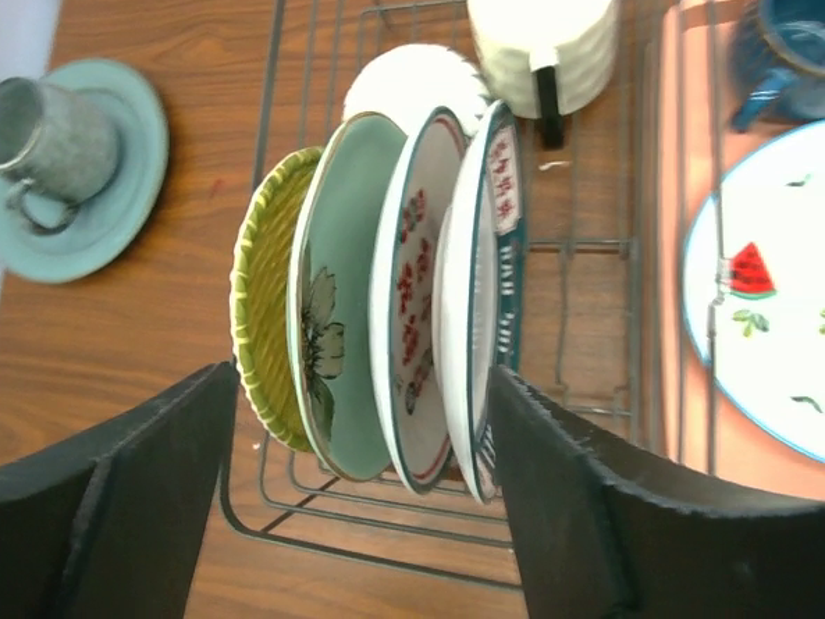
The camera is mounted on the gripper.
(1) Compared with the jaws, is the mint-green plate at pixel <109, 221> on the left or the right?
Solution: left
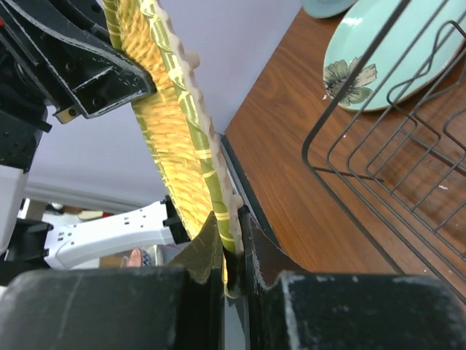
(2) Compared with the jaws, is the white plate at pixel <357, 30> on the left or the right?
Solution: right
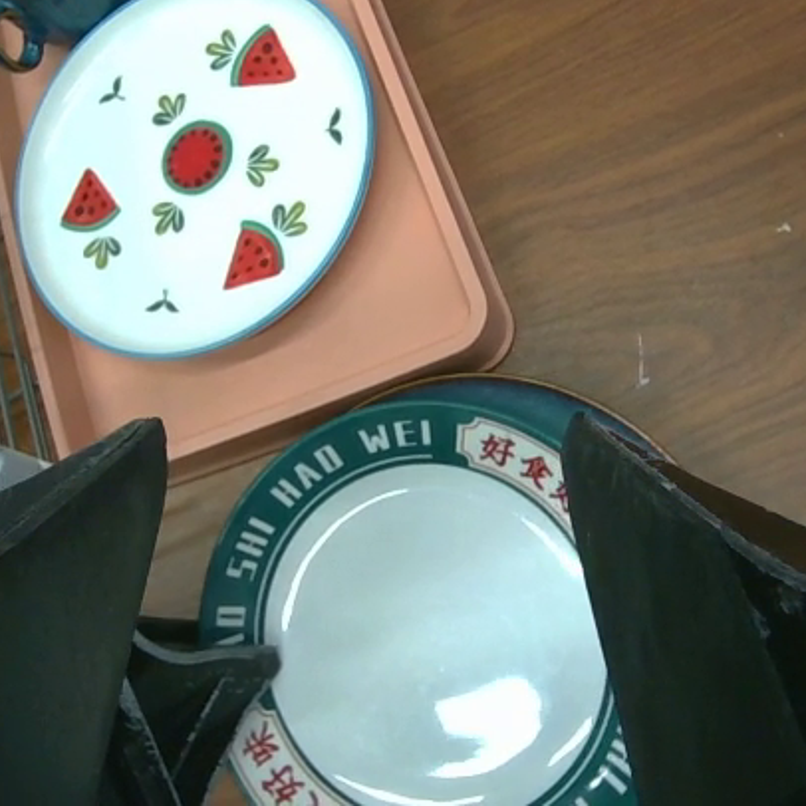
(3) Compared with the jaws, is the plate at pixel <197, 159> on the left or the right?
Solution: left
